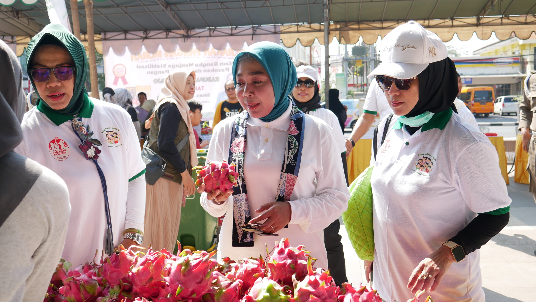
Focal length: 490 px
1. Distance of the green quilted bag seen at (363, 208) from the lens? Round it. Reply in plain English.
The depth of the green quilted bag seen at (363, 208) is 6 feet.
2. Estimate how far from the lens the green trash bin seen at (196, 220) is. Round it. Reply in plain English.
Along the camera's viewing axis, the green trash bin seen at (196, 220) is 11 feet out.
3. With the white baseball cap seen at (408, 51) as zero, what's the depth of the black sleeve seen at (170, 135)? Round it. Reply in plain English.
The camera's distance to the black sleeve seen at (170, 135) is greater than its distance to the white baseball cap seen at (408, 51) by 4 feet.
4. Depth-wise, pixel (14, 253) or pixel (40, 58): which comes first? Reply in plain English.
Between pixel (40, 58) and pixel (14, 253), the nearer to the camera turns out to be pixel (14, 253).
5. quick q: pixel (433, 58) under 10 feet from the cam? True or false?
True.
